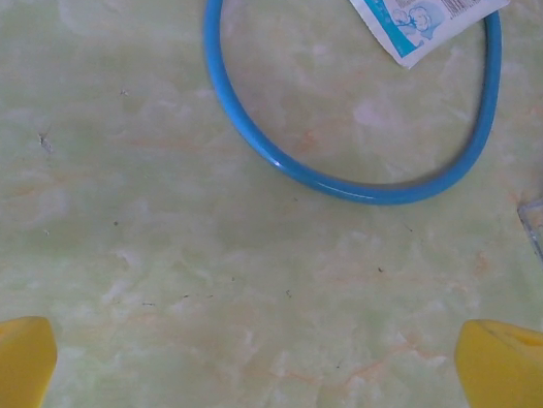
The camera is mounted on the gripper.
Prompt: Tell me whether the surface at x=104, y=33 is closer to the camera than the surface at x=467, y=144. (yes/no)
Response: Yes.

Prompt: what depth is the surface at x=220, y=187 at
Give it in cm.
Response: 20.5 centimeters.

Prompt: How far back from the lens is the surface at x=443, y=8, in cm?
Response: 25.8 centimeters.

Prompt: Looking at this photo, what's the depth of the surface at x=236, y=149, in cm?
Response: 21.1 centimeters.

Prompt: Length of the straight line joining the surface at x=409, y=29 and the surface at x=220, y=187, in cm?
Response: 15.7 centimeters.

